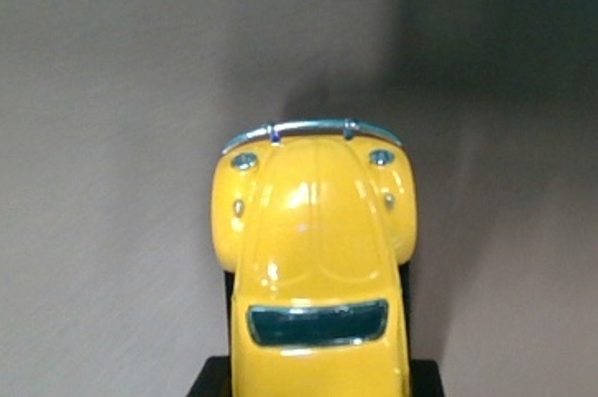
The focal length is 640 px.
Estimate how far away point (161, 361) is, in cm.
19.9
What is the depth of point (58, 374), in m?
0.198
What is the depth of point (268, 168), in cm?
14.6
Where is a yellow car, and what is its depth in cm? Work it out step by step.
Pixel: (314, 212)
Opposite edges: (230, 337), (406, 337)
Span in the image = 406 - 230 = 176 px
Actual span: about 3.9 cm
Depth = focal length * actual span / span in the image = 640 * 3.9 / 176 = 14.2 cm
